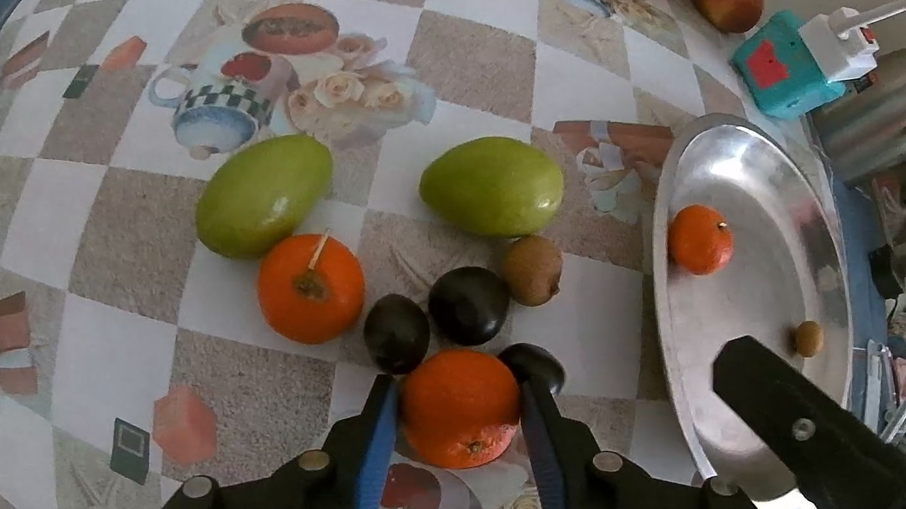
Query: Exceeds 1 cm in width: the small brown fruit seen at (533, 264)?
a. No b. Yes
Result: b
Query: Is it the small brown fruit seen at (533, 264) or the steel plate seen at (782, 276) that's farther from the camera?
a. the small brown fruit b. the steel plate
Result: b
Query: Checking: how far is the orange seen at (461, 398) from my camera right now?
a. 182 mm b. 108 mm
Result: b
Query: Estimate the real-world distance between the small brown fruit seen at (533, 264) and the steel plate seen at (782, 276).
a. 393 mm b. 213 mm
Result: b
